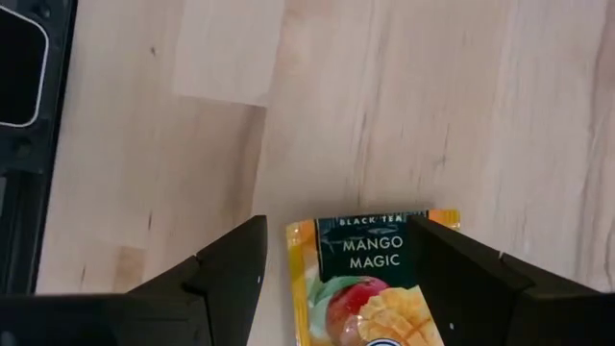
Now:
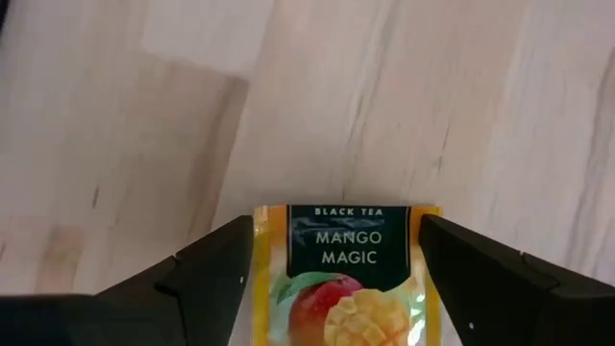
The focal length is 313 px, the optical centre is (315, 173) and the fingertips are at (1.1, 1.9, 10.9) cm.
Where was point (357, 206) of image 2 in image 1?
[377, 214]
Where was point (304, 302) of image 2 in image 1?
[337, 302]
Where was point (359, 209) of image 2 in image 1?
[380, 217]
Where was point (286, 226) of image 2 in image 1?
[316, 238]
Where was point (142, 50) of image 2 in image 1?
[174, 93]
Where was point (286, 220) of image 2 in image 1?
[315, 233]
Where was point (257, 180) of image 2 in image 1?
[281, 193]
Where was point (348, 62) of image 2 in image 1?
[349, 83]
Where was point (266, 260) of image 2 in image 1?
[301, 269]
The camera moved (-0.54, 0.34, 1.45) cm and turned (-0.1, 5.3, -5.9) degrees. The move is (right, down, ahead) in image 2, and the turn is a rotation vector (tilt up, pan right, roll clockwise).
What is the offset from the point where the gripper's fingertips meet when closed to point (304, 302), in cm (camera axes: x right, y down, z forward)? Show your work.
Same point in image 1: (337, 302)
Lens distortion: small
With the camera's turn undone = (337, 302) rotated by (0.1, -5.3, 5.9) degrees = (295, 301)
Parallax in x = 295 - 304 = -9 px, too small to triangulate
Depth by eye ≈ 10.2 cm
Right of the camera = (x - centre x) × depth / focal length = (304 - 315) × 10.2 / 313 = -0.4 cm
Down from the camera = (y - centre y) × depth / focal length = (302 - 173) × 10.2 / 313 = 4.2 cm
From the fingertips = (right, down, depth) - fingertips = (-0.4, 4.2, 10.2) - (1.1, 1.9, 10.9) = (-1.5, 2.3, -0.7) cm
Between the fingers? no
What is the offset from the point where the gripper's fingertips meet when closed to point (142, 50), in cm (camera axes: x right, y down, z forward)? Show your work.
Same point in image 1: (174, 93)
Lens distortion: small
With the camera's turn undone = (174, 93) rotated by (0.1, -5.3, 5.9) degrees = (147, 72)
Parallax in y = 72 - 50 = 22 px
Pixels from centre = 72 - 173 = -101 px
Depth = (focal length × move down - pixels from centre × move ahead) / parallax = (313 × 0.34 - (-101) × 1.45) / 22 = (106.42 - (-146.45)) / 22 = 252.87 / 22 = 11.5 cm
Right of the camera = (x - centre x) × depth / focal length = (142 - 315) × 11.5 / 313 = -6.4 cm
Down from the camera = (y - centre y) × depth / focal length = (50 - 173) × 11.5 / 313 = -4.5 cm
From the fingertips = (right, down, depth) - fingertips = (-6.4, -4.5, 11.5) - (1.1, 1.9, 10.9) = (-7.5, -6.4, 0.6) cm
Between the fingers? no
